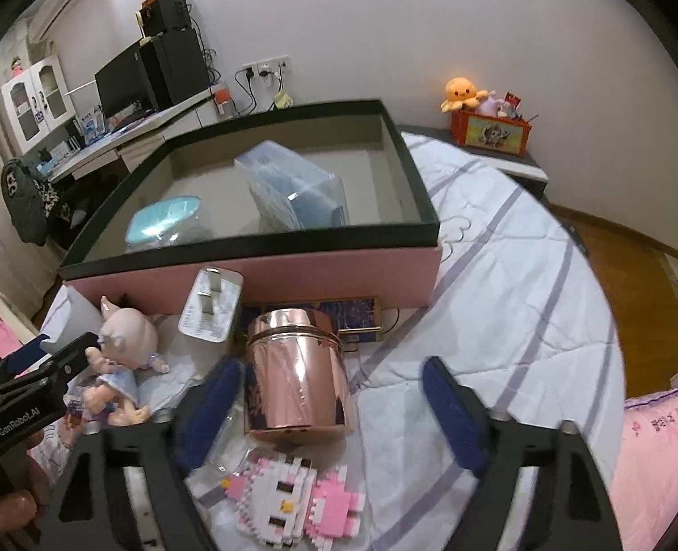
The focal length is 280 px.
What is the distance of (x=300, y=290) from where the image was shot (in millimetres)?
142

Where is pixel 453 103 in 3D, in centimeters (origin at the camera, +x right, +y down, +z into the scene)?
(46.2, -68.9, 87.7)

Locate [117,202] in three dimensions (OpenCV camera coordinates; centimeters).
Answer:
(-22.7, -7.9, 20.9)

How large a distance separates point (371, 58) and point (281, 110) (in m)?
1.03

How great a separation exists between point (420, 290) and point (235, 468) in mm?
132

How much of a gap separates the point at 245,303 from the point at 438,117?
4.295 ft

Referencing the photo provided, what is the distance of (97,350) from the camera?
0.11m

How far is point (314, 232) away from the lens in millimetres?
117

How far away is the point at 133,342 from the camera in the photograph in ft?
0.41

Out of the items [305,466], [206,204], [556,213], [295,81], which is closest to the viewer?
[305,466]

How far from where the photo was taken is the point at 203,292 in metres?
0.12

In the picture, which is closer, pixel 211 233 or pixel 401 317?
pixel 401 317

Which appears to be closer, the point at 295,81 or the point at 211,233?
the point at 211,233

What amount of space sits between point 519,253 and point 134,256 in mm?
254

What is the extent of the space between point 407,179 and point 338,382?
0.427ft

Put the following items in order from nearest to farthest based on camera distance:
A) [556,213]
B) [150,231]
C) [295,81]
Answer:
[150,231] < [295,81] < [556,213]

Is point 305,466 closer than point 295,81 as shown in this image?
Yes

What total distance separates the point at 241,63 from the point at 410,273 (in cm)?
144.4

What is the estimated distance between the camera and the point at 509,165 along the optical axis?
2.838 ft

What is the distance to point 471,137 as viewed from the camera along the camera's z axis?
935mm

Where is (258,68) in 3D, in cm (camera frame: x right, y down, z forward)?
(-37.0, -100.1, 100.8)

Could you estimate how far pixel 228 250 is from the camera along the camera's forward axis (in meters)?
0.12

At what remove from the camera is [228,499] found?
0.295 ft
